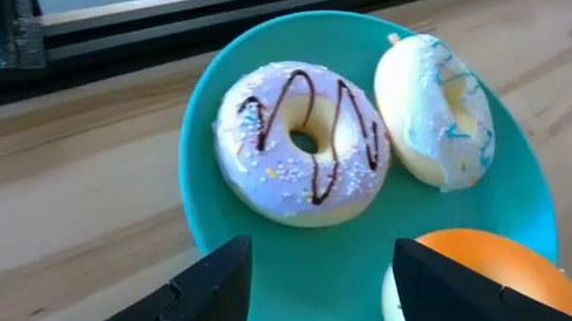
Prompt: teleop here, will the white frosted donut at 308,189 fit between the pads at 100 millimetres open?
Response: yes

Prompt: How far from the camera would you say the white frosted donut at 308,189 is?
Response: roughly 156 millimetres

